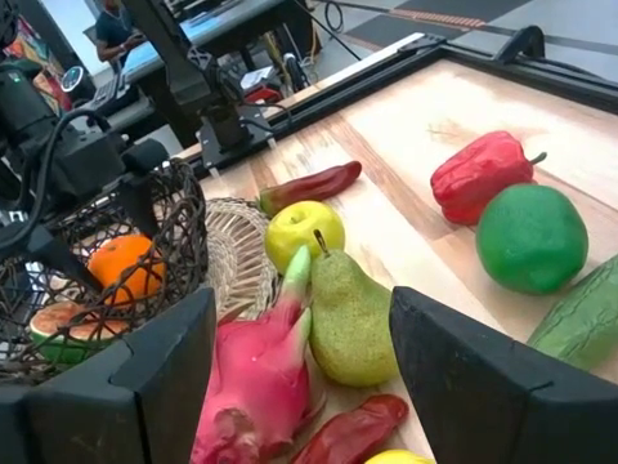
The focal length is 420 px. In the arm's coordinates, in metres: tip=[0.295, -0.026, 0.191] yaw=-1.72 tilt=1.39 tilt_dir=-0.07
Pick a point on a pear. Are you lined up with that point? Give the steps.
Pear: at (348, 321)
Where the gripper would land if lowered vertically: below the image
Gap right in the image ≈ -0.011 m
Gap up in the image ≈ 0.125 m
Image right, in the arm's axes = (cos(yaw), sin(yaw)) = (cos(-1.72), sin(-1.72)) = (-0.149, -0.989)
Image up, in the arm's axes = (-sin(yaw), cos(yaw)) = (0.989, -0.149)
Move = gap right × image right + gap up × image up = -0.011 × (-0.149, -0.989) + 0.125 × (0.989, -0.149) = (0.125, -0.008) m
Goal = tip + move = (0.295, -0.026) + (0.125, -0.008) = (0.420, -0.034) m
Distance to move = √(0.125² + (-0.008)²) = 0.125 m
Lined up (within 0.02 m)? 0.125 ≥ 0.02, so no
